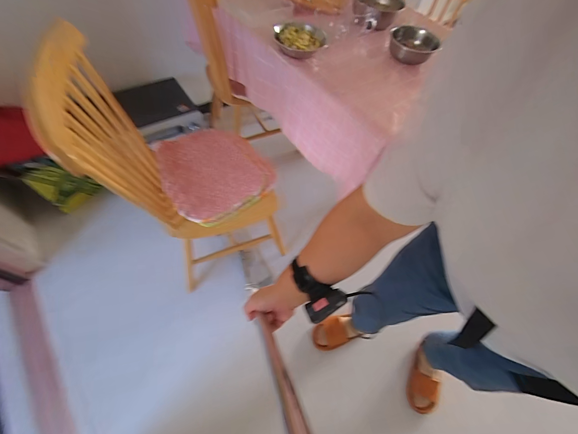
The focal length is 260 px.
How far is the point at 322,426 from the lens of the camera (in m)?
0.964

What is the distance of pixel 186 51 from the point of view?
1.329 m

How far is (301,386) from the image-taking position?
1.057 m

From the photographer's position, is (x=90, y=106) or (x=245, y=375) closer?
(x=90, y=106)

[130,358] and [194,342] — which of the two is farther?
[194,342]

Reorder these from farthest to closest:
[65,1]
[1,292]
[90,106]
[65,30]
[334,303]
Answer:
[1,292] → [65,1] → [90,106] → [65,30] → [334,303]

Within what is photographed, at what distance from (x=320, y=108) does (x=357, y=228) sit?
56.7 centimetres

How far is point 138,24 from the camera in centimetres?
105.3

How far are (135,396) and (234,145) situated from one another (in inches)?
38.26

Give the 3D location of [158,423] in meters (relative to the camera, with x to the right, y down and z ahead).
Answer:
(-0.437, 0.694, 0.860)

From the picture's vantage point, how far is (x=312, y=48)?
32.28 inches

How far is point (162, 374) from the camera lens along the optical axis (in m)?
0.933

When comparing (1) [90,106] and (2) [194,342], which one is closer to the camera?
(1) [90,106]

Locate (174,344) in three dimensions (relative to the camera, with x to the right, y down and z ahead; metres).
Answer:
(-0.449, 0.499, 1.004)

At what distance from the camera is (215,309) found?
43.88 inches

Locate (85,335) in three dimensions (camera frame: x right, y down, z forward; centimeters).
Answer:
(-71.5, 41.8, 90.0)

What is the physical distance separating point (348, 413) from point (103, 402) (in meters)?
0.871

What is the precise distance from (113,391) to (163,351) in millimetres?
176

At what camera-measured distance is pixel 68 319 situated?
898mm

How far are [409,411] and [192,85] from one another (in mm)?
2018

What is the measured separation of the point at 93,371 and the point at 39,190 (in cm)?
80.7

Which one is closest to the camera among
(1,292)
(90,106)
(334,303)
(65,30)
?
(334,303)

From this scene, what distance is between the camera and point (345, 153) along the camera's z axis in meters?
0.821
